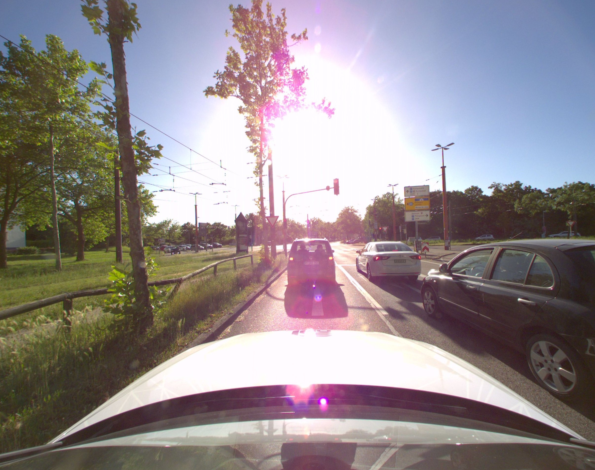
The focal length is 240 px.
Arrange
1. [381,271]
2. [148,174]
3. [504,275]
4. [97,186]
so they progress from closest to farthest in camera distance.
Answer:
[504,275]
[148,174]
[381,271]
[97,186]

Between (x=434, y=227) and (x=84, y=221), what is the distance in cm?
7137

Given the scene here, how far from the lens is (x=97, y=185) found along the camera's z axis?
79.3 ft

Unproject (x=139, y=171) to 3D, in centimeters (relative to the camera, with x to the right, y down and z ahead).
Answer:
(-250, -99, 392)

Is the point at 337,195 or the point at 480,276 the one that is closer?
the point at 480,276

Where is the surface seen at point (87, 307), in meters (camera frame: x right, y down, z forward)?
(-4.91, 1.68, 5.78)

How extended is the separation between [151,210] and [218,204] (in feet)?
47.3

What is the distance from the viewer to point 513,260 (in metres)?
3.06

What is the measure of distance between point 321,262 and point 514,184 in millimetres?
78723

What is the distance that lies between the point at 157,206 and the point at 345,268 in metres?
29.4

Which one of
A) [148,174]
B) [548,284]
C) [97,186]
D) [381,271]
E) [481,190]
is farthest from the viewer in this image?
[481,190]

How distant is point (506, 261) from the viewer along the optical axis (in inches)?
123

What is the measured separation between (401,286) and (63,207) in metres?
36.3

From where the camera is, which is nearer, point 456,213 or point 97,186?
point 97,186

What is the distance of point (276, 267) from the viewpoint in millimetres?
12279

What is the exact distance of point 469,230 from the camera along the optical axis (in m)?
61.4

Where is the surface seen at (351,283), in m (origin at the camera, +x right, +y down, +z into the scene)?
(1.87, 1.68, 8.15)

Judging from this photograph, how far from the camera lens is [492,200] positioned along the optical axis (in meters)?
60.5

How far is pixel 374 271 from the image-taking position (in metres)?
8.33

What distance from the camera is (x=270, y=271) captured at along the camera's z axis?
10.5 metres

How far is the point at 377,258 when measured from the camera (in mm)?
8243

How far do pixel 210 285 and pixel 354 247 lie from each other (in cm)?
3874

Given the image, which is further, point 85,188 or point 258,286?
point 85,188
